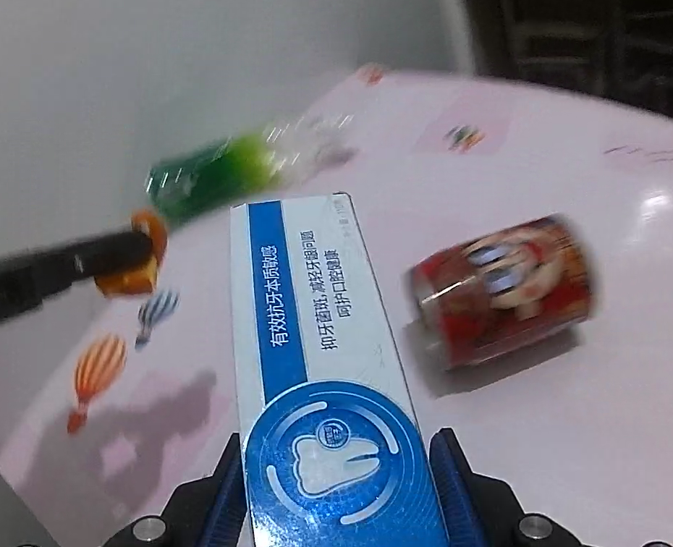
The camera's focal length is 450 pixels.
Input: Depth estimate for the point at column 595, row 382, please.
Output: About 20.5 centimeters.
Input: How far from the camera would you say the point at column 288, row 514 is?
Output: About 8.8 centimeters.
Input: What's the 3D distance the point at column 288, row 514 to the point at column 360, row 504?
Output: About 1.7 centimeters.
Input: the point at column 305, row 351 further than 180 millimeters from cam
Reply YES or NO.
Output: NO.
